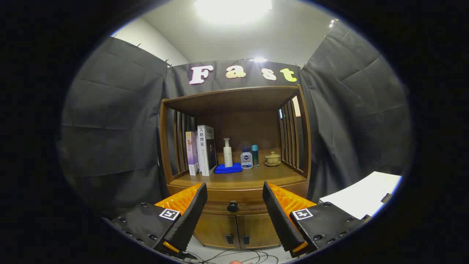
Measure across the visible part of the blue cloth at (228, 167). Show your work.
Actual span ≈ 12.5 cm
Opposite edges: (215, 169), (241, 167)
Apparent span = √((241 − 215)² + (169 − 167)²) = 26 px
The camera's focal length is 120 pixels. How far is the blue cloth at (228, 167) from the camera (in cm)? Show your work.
Depth = focal length × actual span / apparent span = 120 × 12.5 / 26 = 57.7 cm
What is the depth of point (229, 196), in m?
0.357
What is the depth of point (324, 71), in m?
0.901
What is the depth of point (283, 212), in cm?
7.3
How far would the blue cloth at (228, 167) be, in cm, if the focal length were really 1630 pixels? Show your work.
Depth = focal length × actual span / apparent span = 1630 × 12.5 / 26 = 783.7 cm
